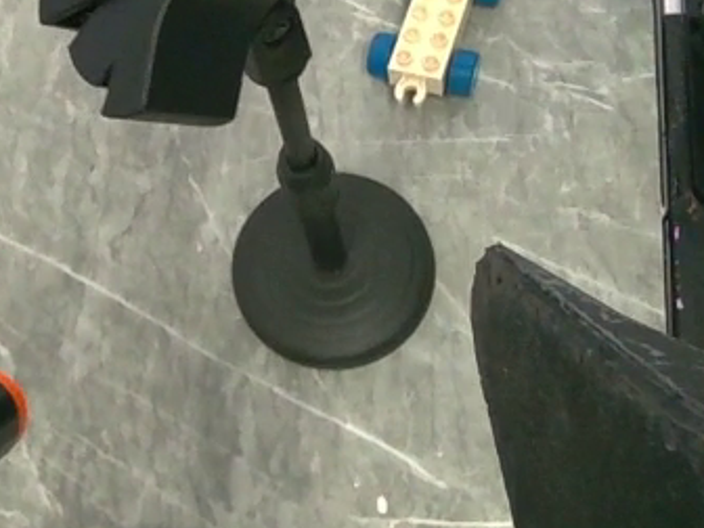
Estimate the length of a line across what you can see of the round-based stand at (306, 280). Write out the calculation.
True size ≈ 10.9 cm
Opposite edges: (238, 298), (433, 249)
Size in pixels = √((433 − 238)² + (298 − 249)²) = 201 px
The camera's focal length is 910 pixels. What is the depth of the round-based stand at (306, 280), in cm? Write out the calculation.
Distance = focal length × true size ÷ size in pixels = 910 × 10.9 ÷ 201 = 49.3 cm
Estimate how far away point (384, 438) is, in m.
0.459
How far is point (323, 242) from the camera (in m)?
0.449
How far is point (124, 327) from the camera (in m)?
0.517
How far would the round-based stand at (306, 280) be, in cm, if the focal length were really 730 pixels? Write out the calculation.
Distance = focal length × true size ÷ size in pixels = 730 × 10.9 ÷ 201 = 39.6 cm
